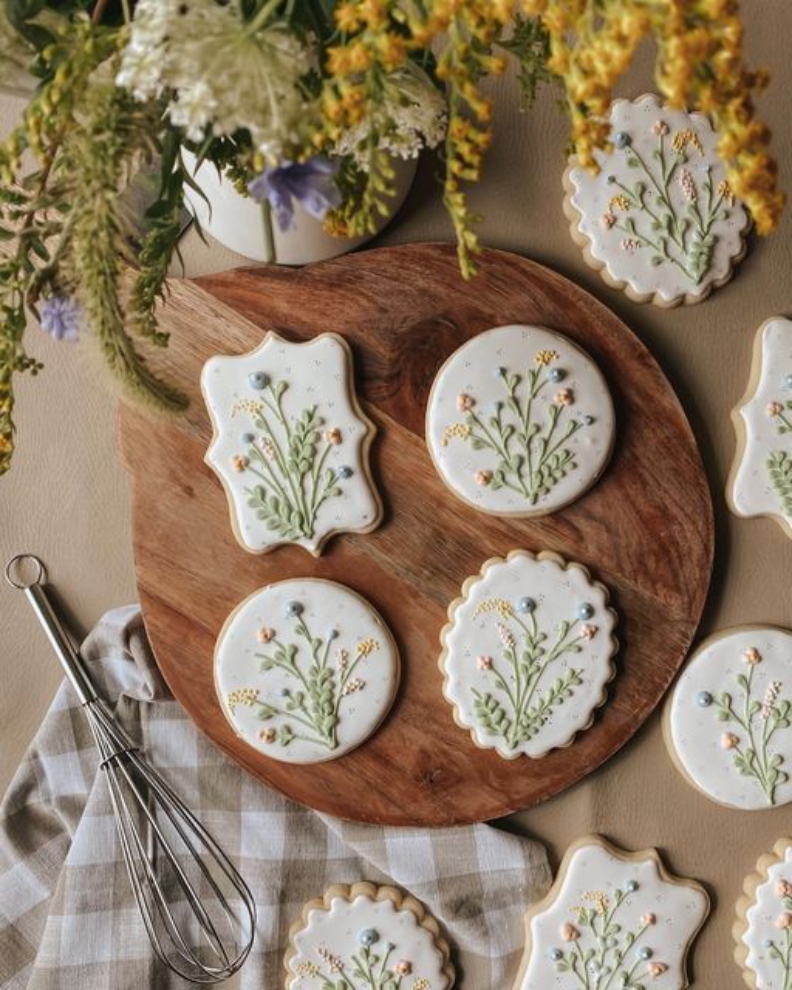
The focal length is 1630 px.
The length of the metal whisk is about 197 millimetres.
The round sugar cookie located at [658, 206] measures 67 millimetres across.
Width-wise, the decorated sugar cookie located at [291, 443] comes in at 69 millimetres.
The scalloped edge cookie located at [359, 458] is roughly 70 millimetres across.
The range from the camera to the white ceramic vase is 644 millimetres.
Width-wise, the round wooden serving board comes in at 238 millimetres.
